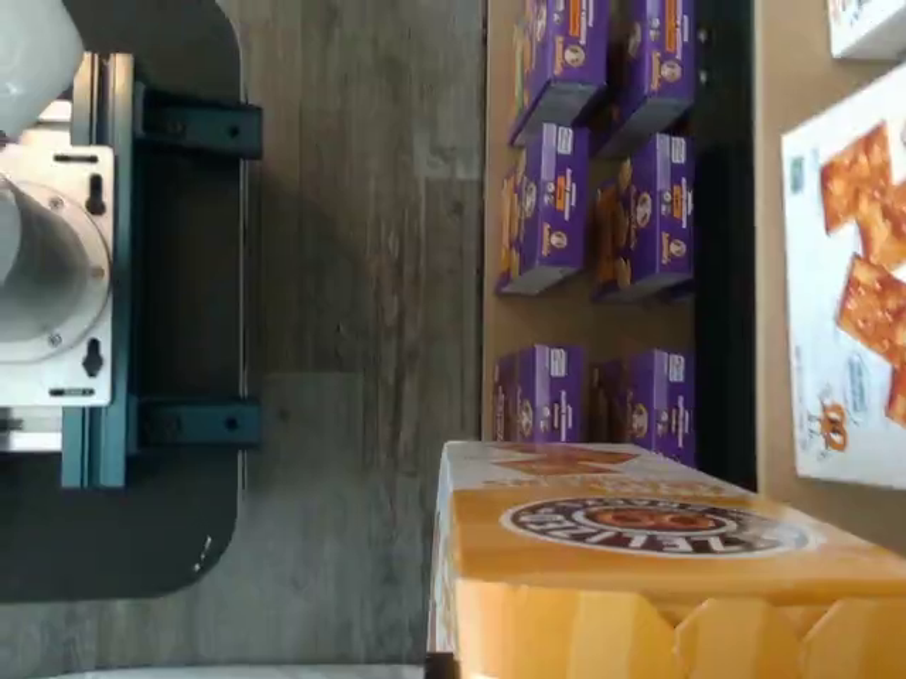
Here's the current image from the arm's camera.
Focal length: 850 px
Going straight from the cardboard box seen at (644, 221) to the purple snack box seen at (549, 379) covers 200 mm.
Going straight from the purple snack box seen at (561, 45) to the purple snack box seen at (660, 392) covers 349 mm.
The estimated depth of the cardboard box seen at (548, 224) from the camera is 818 mm.
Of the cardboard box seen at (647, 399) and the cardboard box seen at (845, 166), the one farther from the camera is the cardboard box seen at (647, 399).
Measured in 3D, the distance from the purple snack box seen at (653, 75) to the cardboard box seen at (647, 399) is 320 mm.
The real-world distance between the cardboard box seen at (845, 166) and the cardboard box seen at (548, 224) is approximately 506 mm.
